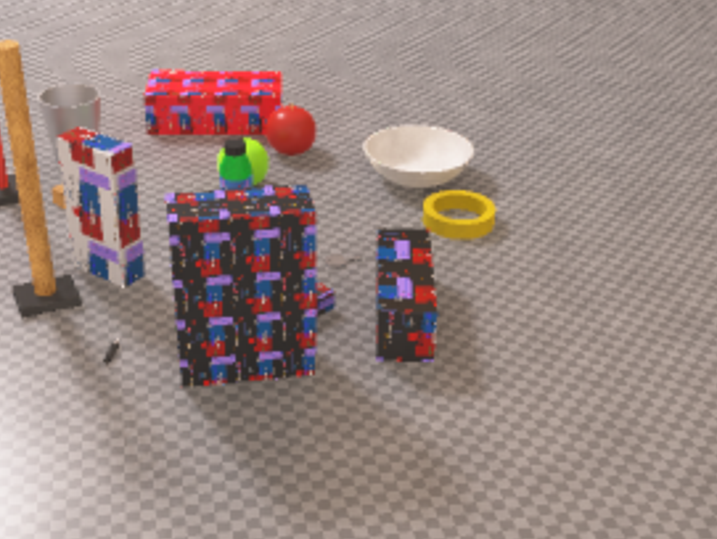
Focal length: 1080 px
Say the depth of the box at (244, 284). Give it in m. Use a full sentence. From where the picture was taken, the box at (244, 284) is about 1.14 m away.
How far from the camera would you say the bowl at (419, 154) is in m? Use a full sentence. The estimated depth of the bowl at (419, 154) from the camera is 1.69 m.
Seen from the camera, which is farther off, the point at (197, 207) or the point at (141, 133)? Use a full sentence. Ranking the point at (197, 207) and the point at (141, 133) by depth, the farther comes out as the point at (141, 133).
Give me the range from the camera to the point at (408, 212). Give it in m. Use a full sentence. From the viewpoint of this photo, the point at (408, 212) is 1.55 m away.
